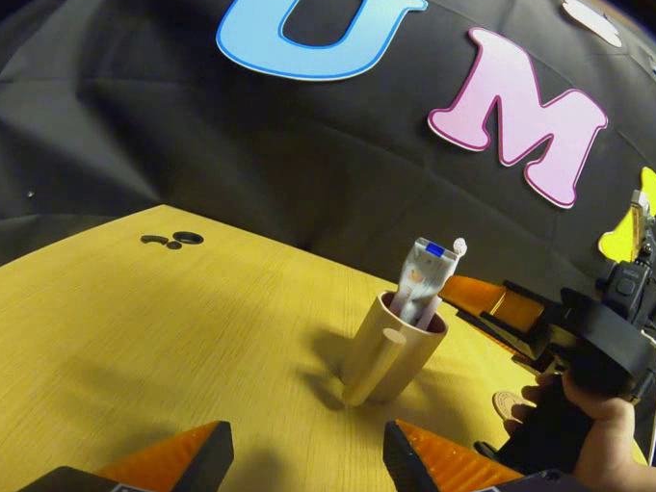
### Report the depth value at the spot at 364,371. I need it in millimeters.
211 millimeters.

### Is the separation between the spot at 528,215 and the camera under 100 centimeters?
Yes.

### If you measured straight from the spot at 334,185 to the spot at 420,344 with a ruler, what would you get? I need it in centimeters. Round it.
36 centimeters.

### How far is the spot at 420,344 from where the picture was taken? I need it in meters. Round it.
0.23 meters.

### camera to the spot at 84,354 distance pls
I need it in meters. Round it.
0.17 meters.

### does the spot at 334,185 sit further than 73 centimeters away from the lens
No.

